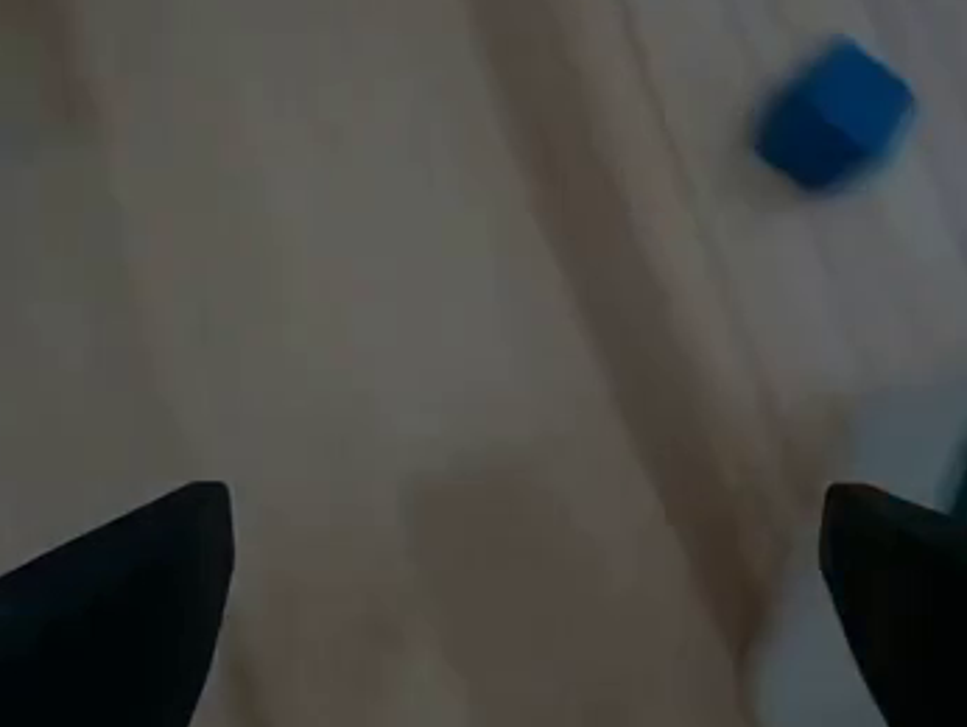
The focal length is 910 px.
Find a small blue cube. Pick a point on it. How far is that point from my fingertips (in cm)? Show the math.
Where the fingertips would meet: pixel (539, 518), depth ≈ 10.9 cm
Small blue cube: pixel (837, 116), depth ≈ 25.9 cm
Forward = object depth - fingertip depth = 25.9 - 10.9 = 15.0 cm
Right of the fingertips ≈ 10.0 cm
Down from the fingertips ≈ -8.9 cm
Total distance = √(forward² + right² + down²) = √(15.0² + 10.0² + (-8.9)²) = 20.1 cm
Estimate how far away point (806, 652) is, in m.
0.241
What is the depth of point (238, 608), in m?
0.215
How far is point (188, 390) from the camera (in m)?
0.222
